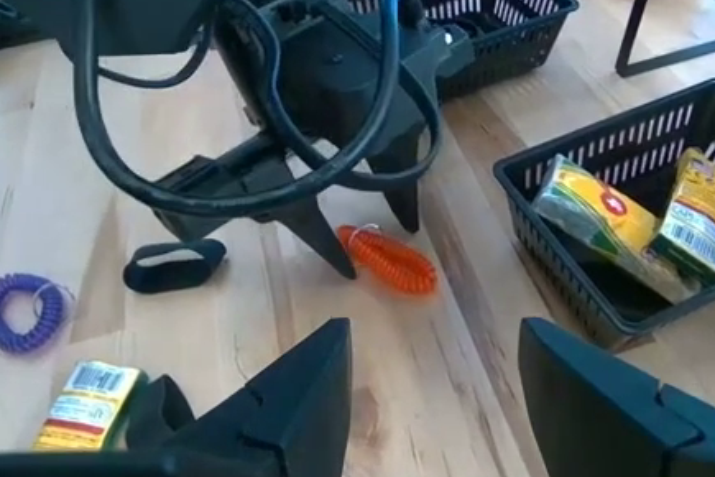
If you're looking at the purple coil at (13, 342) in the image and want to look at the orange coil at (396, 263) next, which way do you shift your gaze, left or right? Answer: right
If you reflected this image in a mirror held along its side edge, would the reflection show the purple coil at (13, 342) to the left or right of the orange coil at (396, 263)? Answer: right
